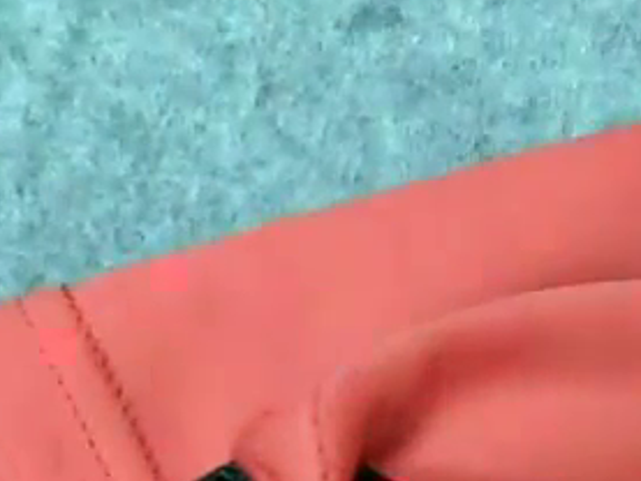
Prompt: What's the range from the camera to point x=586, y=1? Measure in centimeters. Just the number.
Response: 17.7

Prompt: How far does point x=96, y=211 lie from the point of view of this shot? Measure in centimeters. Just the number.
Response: 16.9

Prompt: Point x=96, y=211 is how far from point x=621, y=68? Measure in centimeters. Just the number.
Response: 8.9

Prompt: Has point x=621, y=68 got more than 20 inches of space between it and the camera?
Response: no

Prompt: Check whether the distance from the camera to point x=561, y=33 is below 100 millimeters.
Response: no

